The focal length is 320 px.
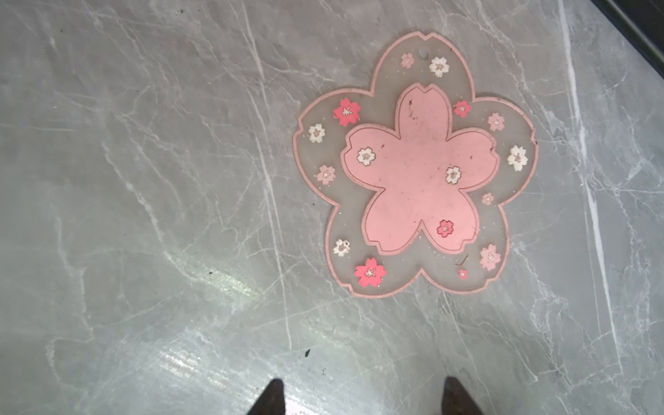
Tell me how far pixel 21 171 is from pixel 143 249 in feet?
0.227

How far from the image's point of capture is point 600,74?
0.663 feet

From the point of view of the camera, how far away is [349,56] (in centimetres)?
19.3

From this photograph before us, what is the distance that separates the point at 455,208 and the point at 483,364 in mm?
100

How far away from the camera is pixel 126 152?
18.9 cm

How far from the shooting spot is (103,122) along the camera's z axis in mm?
188

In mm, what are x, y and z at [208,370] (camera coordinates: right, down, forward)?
(-71, 89, 196)

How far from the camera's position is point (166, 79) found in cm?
18.9

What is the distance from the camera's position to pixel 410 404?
0.665 feet

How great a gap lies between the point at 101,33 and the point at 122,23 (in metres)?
0.012

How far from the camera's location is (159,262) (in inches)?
7.56

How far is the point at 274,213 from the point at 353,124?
6.8 centimetres

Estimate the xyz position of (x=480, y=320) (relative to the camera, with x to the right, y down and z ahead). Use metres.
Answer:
(0.099, 0.070, 0.203)

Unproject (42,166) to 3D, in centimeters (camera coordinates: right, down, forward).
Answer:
(-15.0, -2.0, 18.8)

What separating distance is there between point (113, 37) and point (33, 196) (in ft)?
0.291

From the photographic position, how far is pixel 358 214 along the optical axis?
196 millimetres

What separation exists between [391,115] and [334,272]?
0.096m

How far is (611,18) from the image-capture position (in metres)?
0.198
